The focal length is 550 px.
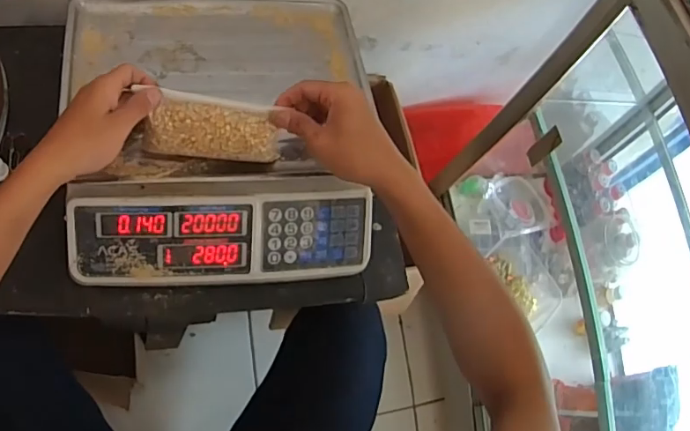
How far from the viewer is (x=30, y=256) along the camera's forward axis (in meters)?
0.492

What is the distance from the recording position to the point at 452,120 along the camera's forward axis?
1.166 meters

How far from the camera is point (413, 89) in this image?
1.092 m

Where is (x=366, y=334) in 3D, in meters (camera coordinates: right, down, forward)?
(0.035, 0.168, 0.762)

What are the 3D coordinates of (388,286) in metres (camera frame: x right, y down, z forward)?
(0.056, 0.089, 0.672)

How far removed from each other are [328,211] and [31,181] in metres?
0.314

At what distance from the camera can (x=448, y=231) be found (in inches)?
18.06

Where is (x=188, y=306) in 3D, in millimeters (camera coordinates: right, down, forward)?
(-172, 106, 591)

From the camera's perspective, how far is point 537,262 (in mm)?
1010

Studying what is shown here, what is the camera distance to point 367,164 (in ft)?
1.545

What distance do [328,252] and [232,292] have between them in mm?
114

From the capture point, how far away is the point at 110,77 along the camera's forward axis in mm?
429

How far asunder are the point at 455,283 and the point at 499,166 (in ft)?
2.208

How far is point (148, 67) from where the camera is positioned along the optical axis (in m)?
0.543

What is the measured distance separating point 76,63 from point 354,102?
300mm

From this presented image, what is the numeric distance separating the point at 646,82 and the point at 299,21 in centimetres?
71.3

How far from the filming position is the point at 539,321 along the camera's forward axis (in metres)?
0.912
